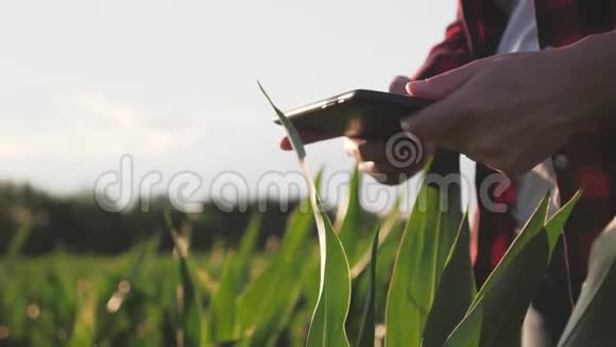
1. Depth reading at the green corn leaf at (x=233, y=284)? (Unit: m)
2.81
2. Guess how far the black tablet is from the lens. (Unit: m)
1.90
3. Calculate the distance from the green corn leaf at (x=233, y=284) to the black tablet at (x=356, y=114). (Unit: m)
0.98
